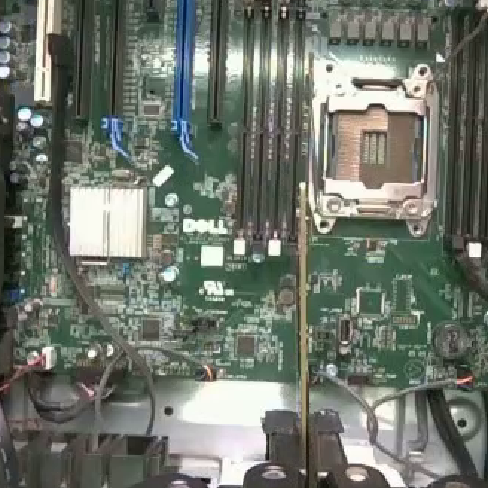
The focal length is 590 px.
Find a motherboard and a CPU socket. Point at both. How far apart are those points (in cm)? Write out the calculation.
Motherboard: at (317, 46), depth ≈ 35.5 cm
CPU socket: at (374, 148), depth ≈ 35.3 cm
Offset in the image plane ≈ 7.0 cm
Depth offset = 35.5 - 35.3 = 0.2 cm
Straight-line distance = sqrt(offset in the image plane^2 + depth offset^2) = sqrt(7.0^2 + 0.2^2) = 7.0 cm
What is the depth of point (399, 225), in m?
0.356
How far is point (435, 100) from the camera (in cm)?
35.2
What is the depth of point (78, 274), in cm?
35.6
